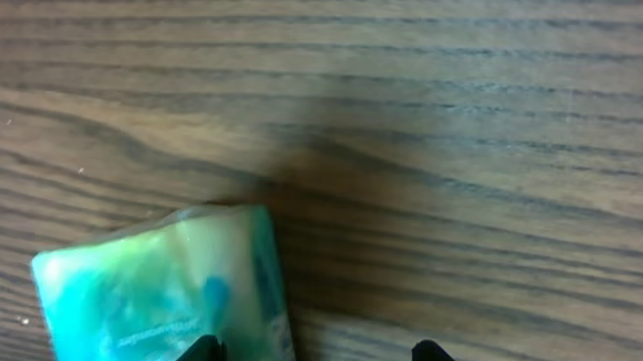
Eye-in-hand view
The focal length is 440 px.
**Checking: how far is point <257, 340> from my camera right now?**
0.099 m or so.

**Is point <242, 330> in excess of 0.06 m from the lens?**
Yes

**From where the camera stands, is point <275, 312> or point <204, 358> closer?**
Point <204, 358>.

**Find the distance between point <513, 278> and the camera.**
Approximately 0.112 m.

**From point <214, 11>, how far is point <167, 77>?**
Roughly 0.022 m.

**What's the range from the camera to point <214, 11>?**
0.120 m, roughly.

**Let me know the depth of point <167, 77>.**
Estimated at 0.122 m.

